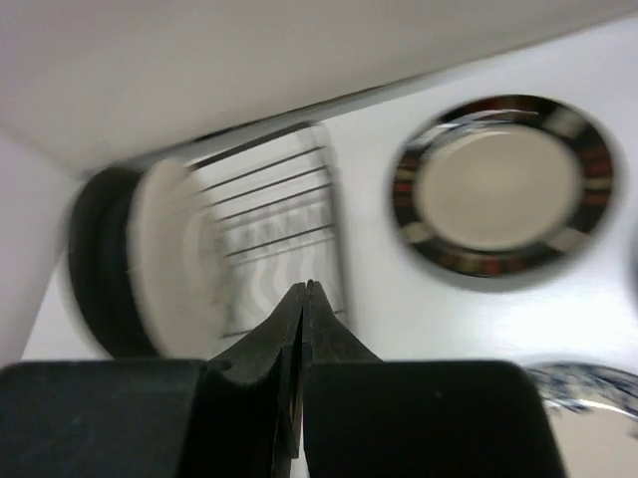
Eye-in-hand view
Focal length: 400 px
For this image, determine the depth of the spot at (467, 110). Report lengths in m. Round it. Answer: Approximately 0.46 metres.
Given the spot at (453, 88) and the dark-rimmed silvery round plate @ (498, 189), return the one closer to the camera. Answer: The dark-rimmed silvery round plate @ (498, 189), I think.
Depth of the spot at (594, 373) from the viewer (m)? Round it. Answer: The depth is 0.30 metres.
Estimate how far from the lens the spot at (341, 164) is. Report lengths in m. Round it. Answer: Its depth is about 0.53 metres.
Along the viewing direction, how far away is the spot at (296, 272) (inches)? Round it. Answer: It's about 19 inches away.
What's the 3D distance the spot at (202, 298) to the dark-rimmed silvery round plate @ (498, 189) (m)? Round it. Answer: Estimated: 0.33 metres.
